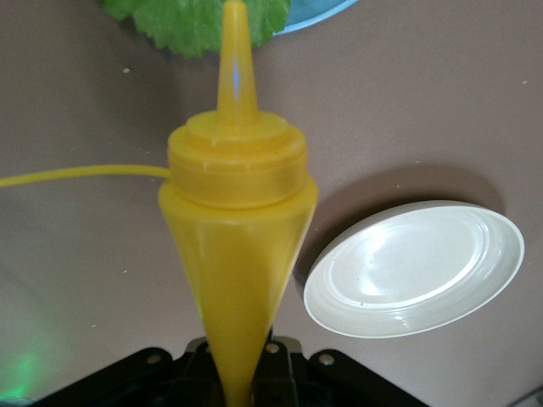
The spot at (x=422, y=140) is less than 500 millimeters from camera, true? Yes.
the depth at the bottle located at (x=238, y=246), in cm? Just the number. 9
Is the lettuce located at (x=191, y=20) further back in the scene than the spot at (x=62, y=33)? No.
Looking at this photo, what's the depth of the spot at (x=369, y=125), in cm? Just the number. 23
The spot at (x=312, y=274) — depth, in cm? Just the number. 29
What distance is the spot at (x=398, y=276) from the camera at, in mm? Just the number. 334
